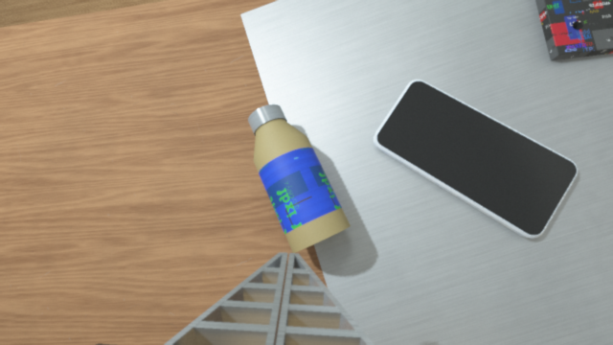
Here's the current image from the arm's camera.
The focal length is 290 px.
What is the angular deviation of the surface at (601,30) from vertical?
90°
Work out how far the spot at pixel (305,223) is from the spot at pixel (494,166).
15.9 centimetres
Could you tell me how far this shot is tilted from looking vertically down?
12°
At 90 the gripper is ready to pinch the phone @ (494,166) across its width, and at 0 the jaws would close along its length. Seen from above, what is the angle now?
32°
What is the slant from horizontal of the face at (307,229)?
10°
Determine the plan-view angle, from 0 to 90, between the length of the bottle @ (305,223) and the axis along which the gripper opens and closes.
62°
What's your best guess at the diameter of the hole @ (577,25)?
0.8 centimetres
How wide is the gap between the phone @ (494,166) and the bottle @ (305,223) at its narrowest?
5.2 centimetres
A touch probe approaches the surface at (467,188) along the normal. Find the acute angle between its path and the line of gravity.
0°
